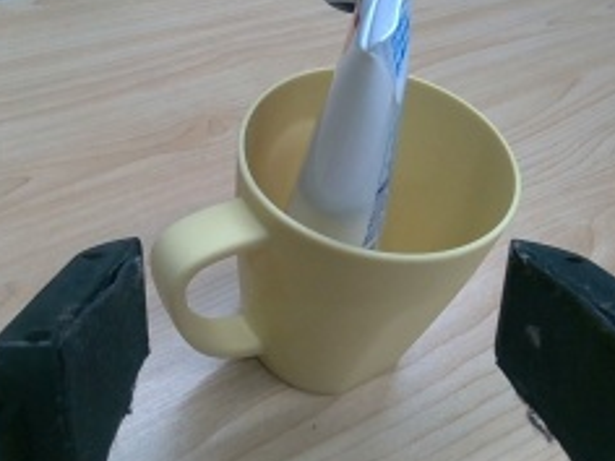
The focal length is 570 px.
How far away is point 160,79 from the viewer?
1.122 feet

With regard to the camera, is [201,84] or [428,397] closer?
[428,397]

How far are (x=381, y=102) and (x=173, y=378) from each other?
147 millimetres

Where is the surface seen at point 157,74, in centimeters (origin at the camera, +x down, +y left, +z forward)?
(-9.7, 9.3, 34.5)

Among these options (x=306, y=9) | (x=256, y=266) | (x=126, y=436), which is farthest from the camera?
(x=306, y=9)

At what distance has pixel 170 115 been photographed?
0.322 metres

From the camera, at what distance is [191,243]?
6.09 inches

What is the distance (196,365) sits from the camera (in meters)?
0.226

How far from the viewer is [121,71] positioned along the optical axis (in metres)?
0.341

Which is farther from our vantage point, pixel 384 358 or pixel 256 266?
pixel 384 358

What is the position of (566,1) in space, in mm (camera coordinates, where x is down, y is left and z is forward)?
(-193, -217, 495)

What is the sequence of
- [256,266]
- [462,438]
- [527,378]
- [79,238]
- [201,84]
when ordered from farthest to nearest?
[201,84], [79,238], [462,438], [256,266], [527,378]

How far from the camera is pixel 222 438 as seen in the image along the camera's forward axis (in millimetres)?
209

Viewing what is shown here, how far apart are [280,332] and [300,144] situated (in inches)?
2.79

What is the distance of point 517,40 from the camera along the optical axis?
0.439 metres

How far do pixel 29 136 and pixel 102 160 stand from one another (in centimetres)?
4.3

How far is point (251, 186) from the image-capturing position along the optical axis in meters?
0.157

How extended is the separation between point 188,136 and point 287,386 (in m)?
0.155

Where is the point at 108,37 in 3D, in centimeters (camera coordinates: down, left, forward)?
(-12.6, 13.0, 36.1)

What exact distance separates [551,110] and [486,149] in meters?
0.222

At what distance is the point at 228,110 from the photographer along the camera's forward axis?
1.092 feet

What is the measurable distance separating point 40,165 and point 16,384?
245mm

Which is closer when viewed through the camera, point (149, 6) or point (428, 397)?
point (428, 397)
